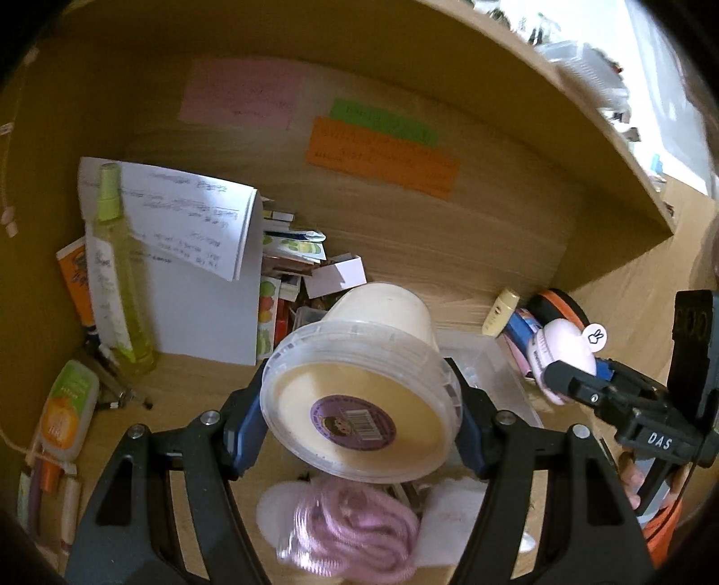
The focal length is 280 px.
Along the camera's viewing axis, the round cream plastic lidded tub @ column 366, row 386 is 71 mm out.
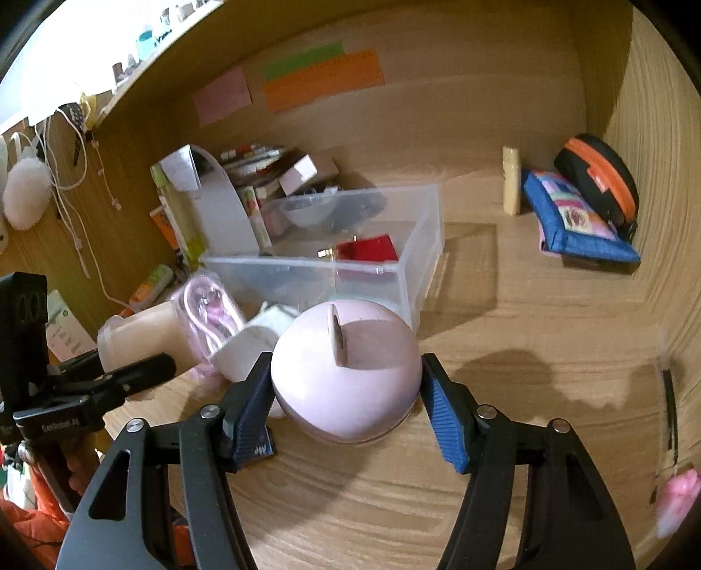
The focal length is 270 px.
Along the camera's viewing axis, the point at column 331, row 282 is 219 mm out.
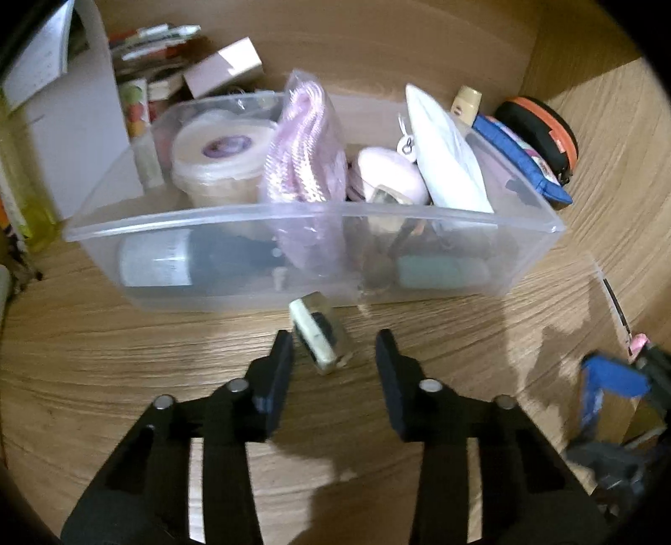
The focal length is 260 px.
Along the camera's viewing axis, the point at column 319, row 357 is 106 mm out.
